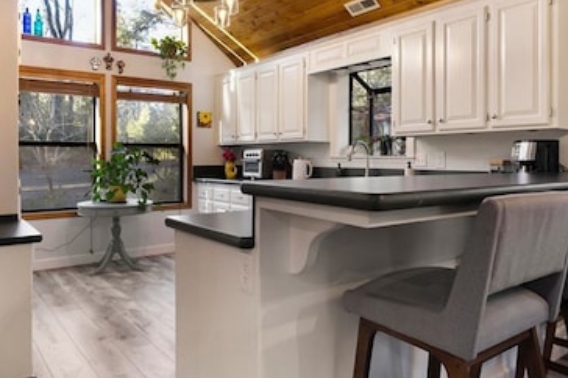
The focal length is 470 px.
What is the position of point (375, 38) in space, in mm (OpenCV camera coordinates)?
(772, -1273, 3837)

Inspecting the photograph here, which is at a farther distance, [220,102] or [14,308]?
[220,102]

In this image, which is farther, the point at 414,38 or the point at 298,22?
the point at 298,22

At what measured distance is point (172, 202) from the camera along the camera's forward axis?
229 inches

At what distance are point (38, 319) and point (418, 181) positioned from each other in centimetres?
317

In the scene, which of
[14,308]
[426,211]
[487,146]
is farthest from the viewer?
[487,146]

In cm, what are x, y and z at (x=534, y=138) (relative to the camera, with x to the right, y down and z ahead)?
(167, -34, 305)

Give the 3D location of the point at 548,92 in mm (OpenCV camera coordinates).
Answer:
(1560, -569, 2671)

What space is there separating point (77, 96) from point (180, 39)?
1.37m

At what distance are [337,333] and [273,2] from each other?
376cm

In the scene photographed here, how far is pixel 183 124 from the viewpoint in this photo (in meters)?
5.84

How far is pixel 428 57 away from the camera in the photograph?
3322mm

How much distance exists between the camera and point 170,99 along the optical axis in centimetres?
569

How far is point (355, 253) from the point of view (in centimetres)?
169

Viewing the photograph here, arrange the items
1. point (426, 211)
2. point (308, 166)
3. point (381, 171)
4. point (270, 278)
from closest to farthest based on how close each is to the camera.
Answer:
point (426, 211), point (270, 278), point (381, 171), point (308, 166)

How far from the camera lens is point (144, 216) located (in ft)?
18.1

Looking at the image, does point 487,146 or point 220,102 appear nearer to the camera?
point 487,146

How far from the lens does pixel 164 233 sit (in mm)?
5634

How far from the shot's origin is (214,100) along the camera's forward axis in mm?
5985

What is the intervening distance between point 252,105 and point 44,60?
2201mm

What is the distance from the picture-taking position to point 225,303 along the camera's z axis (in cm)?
162

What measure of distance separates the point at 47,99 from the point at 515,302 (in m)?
5.02

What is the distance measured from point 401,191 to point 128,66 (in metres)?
4.92
